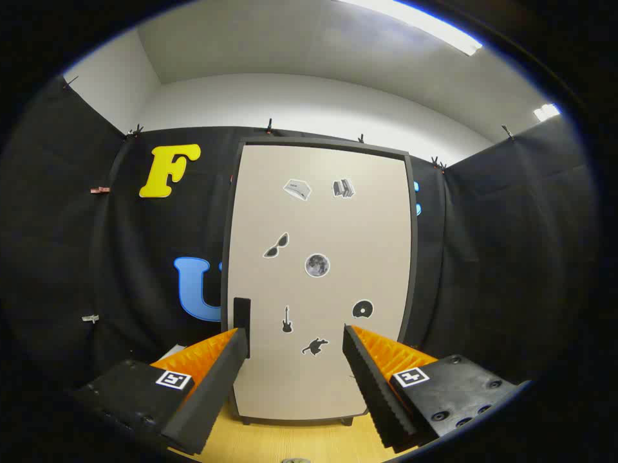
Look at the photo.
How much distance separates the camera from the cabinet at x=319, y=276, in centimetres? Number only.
33.6
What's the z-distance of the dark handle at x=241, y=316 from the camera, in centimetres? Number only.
31.6
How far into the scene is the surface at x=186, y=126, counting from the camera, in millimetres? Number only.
809
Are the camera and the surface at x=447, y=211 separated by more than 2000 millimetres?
Nope
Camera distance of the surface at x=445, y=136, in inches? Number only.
47.9
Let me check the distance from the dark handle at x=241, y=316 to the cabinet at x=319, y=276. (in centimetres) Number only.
15.3
